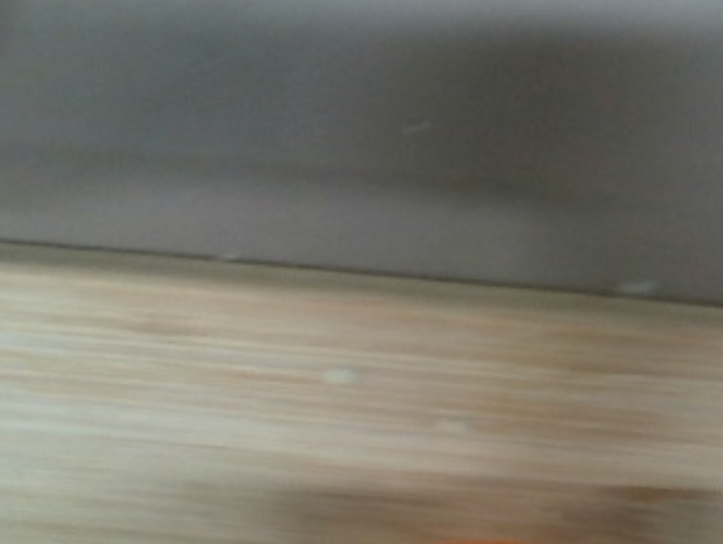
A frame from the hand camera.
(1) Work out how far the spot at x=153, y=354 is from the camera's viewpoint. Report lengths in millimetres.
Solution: 188 millimeters
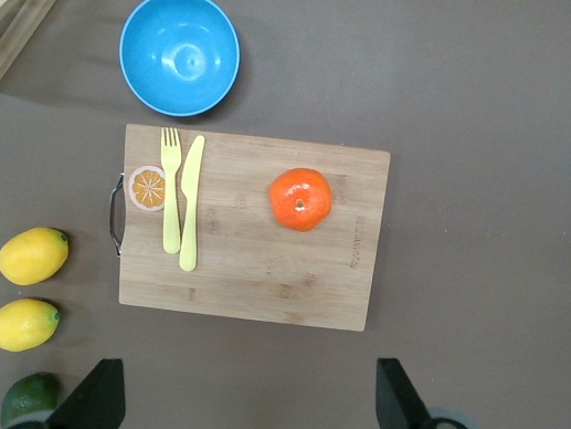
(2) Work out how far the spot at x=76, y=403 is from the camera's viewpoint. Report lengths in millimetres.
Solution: 119 millimeters
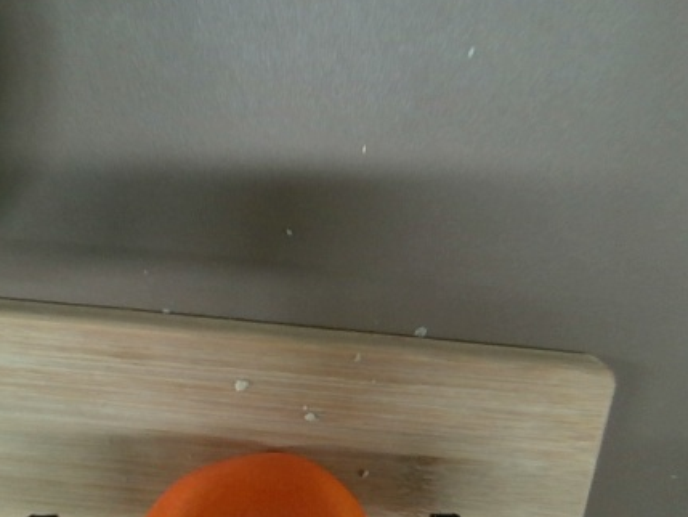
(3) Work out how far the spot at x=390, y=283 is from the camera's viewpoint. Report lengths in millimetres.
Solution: 201 millimeters
